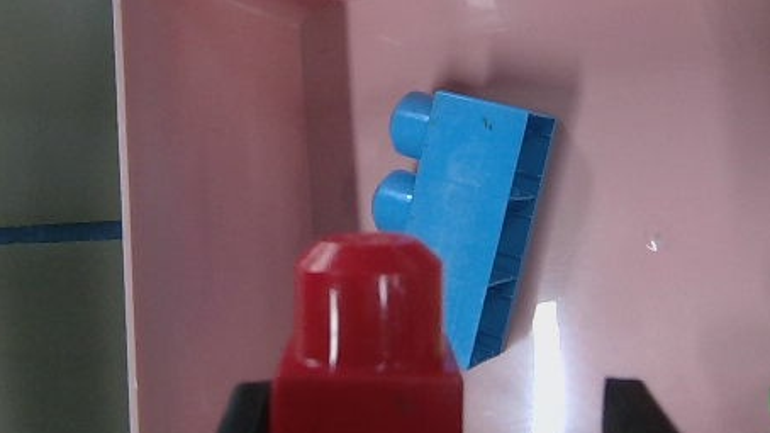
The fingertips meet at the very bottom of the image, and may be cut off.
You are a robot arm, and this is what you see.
jaws-to-blue block translation = right by 20 mm, up by 23 mm and forward by 125 mm
